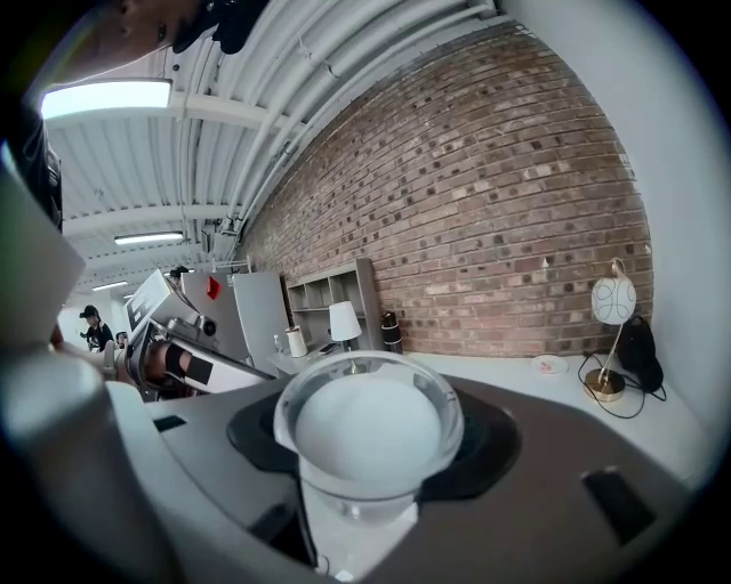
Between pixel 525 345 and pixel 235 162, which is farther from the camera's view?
pixel 235 162

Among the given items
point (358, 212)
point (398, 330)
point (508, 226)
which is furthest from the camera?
point (358, 212)

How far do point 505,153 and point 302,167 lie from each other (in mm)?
1605

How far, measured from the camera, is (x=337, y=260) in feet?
4.057

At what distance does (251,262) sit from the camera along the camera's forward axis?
2.765 m

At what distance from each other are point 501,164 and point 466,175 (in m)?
0.161

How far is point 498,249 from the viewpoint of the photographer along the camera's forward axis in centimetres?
60.3

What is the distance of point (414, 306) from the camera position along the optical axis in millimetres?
904

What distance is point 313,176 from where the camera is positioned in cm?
127.7

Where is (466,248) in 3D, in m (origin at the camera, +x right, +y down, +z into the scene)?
(0.431, -0.184, 0.687)

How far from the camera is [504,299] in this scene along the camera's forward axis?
0.617 metres

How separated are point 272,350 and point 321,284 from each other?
989 millimetres

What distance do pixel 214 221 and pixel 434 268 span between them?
3.923 m

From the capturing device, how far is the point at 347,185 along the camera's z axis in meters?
1.057

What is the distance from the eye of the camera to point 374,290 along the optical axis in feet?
3.376

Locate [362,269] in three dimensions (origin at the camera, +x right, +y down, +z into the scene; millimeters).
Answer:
(-32, -116, 973)

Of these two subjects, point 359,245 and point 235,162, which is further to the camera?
point 235,162
